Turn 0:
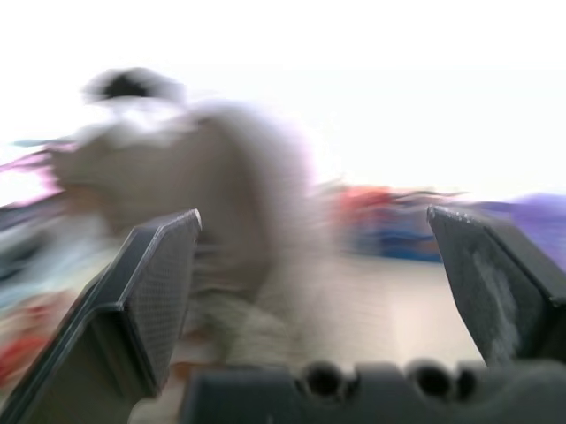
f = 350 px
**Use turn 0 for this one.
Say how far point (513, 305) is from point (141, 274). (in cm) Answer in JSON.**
{"answer_cm": 7.2}

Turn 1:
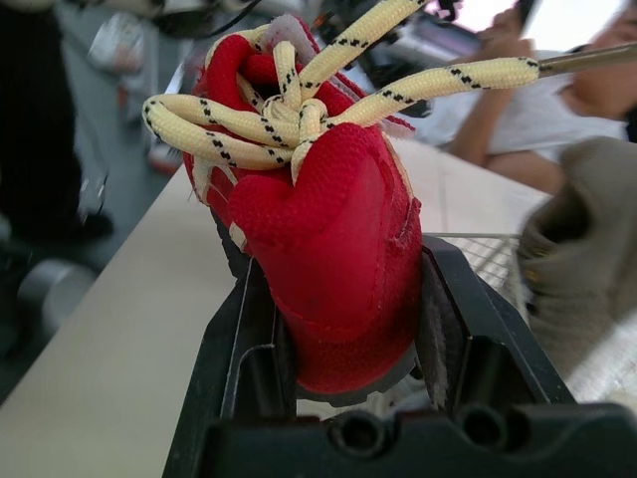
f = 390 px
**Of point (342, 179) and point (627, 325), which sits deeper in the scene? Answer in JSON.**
{"answer": "point (627, 325)"}

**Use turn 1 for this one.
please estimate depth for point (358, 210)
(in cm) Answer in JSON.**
{"answer_cm": 6.2}

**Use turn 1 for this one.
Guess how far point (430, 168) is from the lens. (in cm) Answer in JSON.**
{"answer_cm": 71.3}

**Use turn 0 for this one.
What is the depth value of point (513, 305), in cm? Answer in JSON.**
{"answer_cm": 6.5}

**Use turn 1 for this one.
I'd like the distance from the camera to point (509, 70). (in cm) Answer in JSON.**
{"answer_cm": 7.2}

